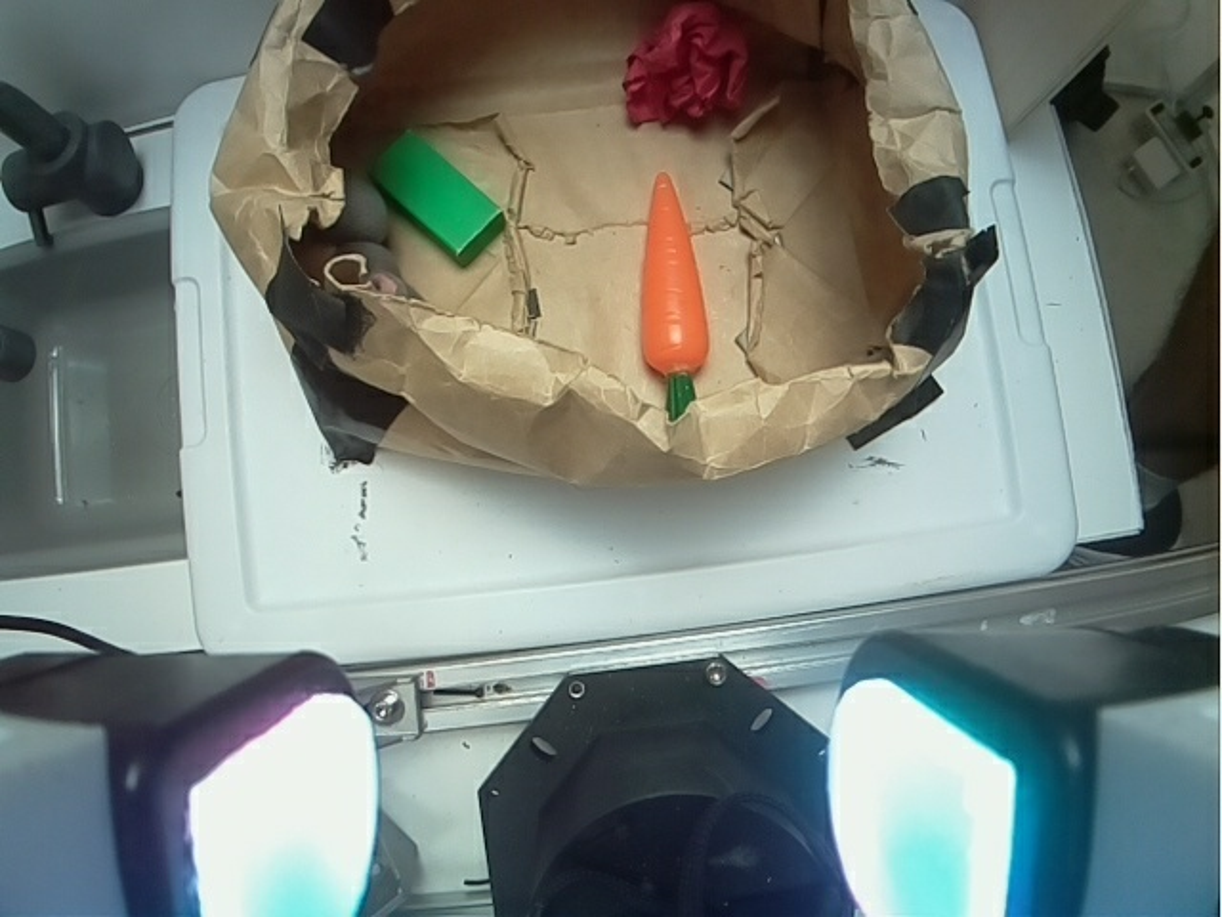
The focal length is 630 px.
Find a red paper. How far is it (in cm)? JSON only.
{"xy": [688, 60], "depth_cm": 28.2}
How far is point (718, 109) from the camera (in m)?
0.302
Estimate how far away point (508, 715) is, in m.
0.292
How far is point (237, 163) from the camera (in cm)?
20.7
